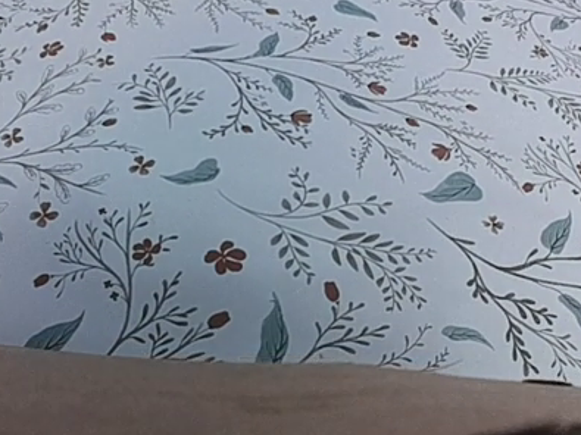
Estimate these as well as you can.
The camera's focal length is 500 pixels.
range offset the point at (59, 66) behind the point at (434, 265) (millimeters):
61
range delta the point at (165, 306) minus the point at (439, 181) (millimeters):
-48
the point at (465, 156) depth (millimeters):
262
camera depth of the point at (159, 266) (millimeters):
213
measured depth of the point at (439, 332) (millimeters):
205
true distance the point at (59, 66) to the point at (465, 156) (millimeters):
248
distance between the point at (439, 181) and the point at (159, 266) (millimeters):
144
